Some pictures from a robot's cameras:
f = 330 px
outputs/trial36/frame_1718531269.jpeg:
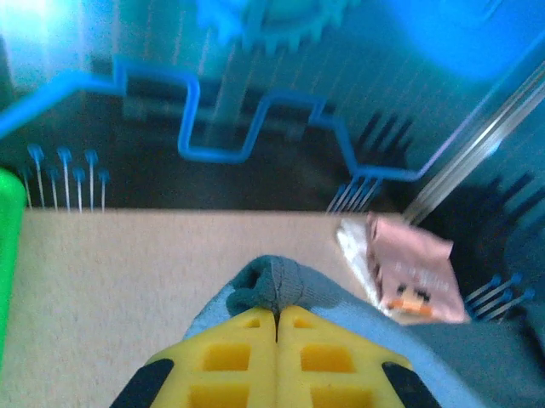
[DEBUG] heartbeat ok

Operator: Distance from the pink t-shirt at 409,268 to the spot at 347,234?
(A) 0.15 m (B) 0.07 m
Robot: (A)
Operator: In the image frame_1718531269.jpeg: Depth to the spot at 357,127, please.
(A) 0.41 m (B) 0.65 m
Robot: (B)
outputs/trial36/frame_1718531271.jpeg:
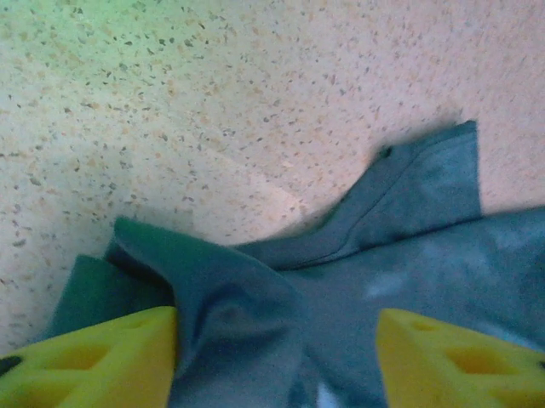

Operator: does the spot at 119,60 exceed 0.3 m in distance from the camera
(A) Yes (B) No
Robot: (B)
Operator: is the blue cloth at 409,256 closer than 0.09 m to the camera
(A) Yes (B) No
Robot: (B)
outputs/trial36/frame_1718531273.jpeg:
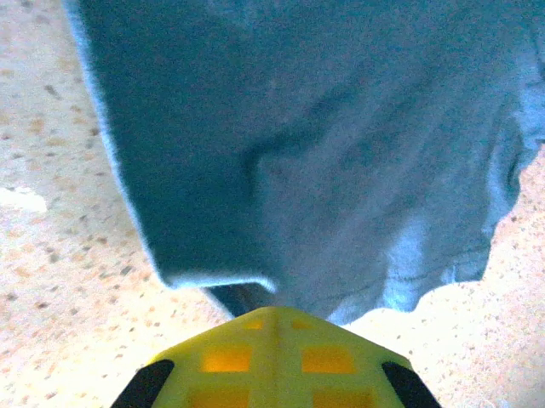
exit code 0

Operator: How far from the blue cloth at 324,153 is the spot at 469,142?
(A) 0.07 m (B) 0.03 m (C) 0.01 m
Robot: (A)
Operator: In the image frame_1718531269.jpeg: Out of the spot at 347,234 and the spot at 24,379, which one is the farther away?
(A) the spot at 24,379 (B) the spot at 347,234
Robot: (B)
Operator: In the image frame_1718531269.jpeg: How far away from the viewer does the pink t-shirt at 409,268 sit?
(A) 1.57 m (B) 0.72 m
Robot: (B)
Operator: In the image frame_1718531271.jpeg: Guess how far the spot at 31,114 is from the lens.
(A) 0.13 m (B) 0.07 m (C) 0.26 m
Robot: (A)
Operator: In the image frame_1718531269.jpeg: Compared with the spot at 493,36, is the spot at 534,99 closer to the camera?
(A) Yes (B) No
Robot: (B)
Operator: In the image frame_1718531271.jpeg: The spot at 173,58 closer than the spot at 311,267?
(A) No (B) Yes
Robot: (B)
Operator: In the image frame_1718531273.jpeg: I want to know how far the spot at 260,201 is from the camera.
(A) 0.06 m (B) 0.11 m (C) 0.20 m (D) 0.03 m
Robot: (B)
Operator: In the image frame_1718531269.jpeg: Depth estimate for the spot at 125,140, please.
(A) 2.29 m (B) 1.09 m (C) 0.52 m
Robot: (C)
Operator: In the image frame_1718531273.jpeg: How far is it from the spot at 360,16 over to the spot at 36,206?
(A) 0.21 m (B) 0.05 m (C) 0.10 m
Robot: (C)
